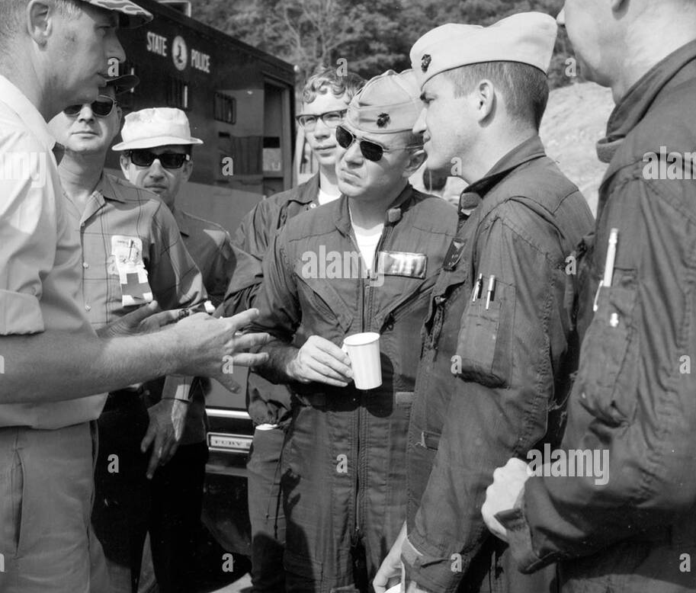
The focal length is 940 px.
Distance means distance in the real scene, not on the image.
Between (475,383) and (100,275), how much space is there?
76.0 inches

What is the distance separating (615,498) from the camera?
155 centimetres

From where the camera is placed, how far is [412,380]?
318cm

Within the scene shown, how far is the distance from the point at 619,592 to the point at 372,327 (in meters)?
1.66

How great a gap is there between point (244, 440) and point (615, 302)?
120 inches

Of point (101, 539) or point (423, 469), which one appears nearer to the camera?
point (423, 469)

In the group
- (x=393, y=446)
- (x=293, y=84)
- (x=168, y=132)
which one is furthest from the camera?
(x=293, y=84)

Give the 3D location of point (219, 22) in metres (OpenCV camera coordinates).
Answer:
(-7.11, -15.21, 52.27)

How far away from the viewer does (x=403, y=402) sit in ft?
10.3

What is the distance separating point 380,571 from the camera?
2565mm

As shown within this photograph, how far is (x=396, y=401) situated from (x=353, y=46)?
37.9m

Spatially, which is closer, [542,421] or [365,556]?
[542,421]

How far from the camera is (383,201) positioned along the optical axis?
3.44m

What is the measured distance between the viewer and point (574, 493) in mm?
1609

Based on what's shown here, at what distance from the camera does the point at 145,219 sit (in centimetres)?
376

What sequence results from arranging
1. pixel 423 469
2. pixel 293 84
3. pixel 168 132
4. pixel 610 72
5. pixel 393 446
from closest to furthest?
pixel 610 72 → pixel 423 469 → pixel 393 446 → pixel 168 132 → pixel 293 84

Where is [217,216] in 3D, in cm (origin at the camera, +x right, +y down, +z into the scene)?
(-96, -59, 695)

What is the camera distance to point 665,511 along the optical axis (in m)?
1.54

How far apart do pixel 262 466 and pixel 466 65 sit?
2022mm

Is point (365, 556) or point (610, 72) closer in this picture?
point (610, 72)

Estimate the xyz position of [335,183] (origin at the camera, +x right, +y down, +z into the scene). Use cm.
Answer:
(-6, -56, 464)

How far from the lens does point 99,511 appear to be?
3.62 meters

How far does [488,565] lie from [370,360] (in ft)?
2.80
